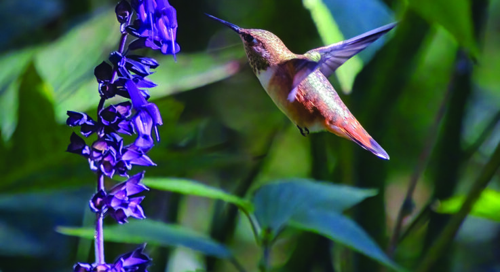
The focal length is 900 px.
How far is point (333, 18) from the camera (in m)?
0.33
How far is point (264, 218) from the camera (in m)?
0.33
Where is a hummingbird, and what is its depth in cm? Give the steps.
Pixel: (308, 81)
Edge pixels: (206, 14), (388, 156)
Apparent size = sqrt((388 - 206)**2 + (156 - 14)**2) = 231 px
Real size ~ 8.4 cm
Depth = focal length * real size / apparent size = 900 * 8.4 / 231 = 32.7 cm
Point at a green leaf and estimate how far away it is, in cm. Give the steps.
Pixel: (154, 236)
Edge pixels: (58, 227), (230, 251)
Apparent size = sqrt((230 - 58)**2 + (251 - 227)**2) = 174 px
Real size ~ 6.4 cm
Depth = focal length * real size / apparent size = 900 * 6.4 / 174 = 33.1 cm
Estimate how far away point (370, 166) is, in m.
0.41
